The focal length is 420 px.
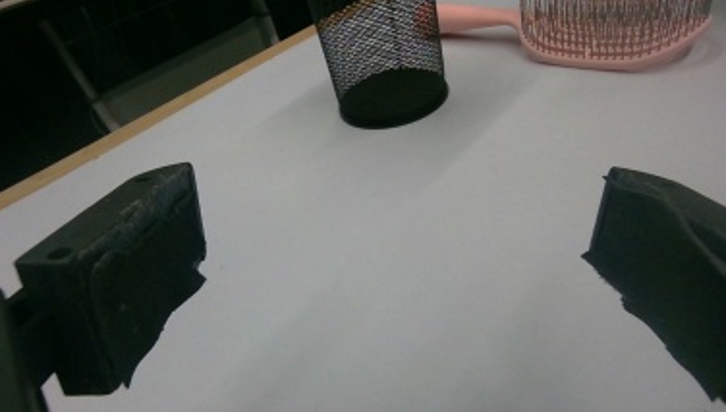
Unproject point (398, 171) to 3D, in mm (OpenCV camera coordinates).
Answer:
(21, -21, 251)

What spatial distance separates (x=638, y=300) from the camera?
7.9cm

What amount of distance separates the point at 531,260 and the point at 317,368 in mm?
99

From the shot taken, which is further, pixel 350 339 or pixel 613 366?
pixel 350 339

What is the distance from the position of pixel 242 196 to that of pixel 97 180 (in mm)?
153

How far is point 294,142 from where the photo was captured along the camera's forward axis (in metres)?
0.31

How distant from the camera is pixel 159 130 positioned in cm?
39.0

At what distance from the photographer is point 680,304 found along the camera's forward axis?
6.9cm

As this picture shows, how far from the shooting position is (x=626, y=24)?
0.944 ft

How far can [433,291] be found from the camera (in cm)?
17.9

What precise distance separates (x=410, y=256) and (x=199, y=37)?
1.81 m

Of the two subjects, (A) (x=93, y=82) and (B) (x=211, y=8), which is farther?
(B) (x=211, y=8)

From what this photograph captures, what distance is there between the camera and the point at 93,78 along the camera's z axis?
4.840 feet

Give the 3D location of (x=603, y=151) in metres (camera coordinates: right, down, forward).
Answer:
(0.128, -0.029, 0.220)

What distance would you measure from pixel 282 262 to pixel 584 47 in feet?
0.84

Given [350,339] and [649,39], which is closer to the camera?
[350,339]

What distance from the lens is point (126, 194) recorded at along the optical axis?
78 mm

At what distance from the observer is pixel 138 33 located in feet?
5.12

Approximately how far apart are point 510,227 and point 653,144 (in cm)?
9.5

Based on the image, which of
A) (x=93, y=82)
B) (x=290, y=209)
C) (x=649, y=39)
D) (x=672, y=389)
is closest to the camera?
(x=672, y=389)

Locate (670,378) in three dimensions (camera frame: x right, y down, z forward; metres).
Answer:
(0.098, 0.054, 0.132)

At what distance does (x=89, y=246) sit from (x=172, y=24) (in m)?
1.87

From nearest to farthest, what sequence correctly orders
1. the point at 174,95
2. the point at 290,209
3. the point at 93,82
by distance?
the point at 290,209 → the point at 93,82 → the point at 174,95
